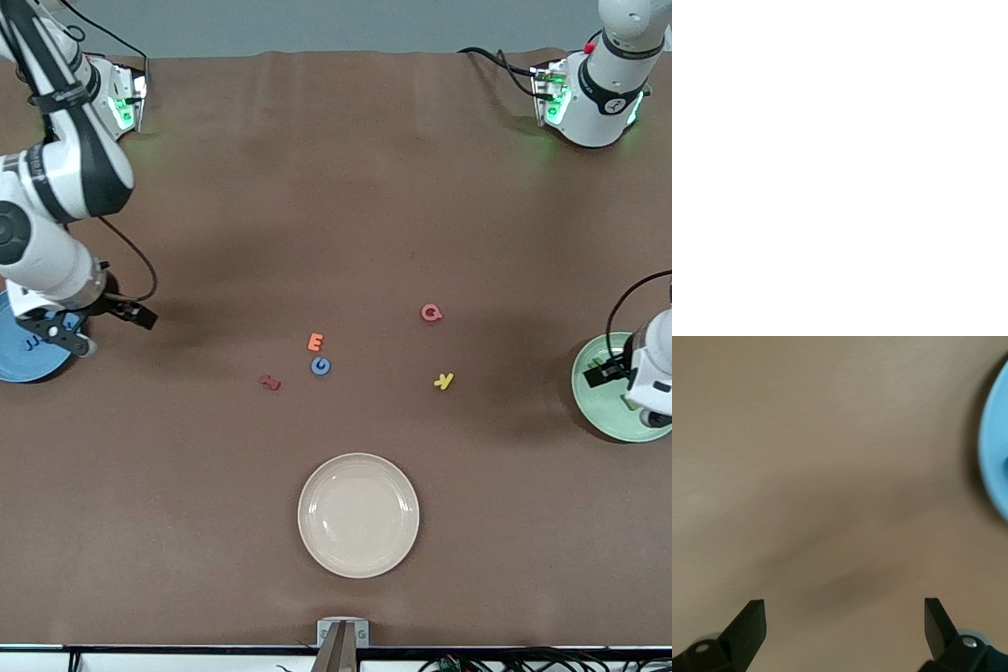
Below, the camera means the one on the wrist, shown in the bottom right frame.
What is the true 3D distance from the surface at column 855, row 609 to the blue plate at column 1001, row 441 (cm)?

21.5

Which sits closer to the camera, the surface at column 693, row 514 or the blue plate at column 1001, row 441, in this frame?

blue plate at column 1001, row 441

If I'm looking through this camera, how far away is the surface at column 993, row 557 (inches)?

10.2

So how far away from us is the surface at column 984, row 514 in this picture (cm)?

24.9

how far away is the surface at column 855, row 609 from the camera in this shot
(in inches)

11.1

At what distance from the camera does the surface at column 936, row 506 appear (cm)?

25.1

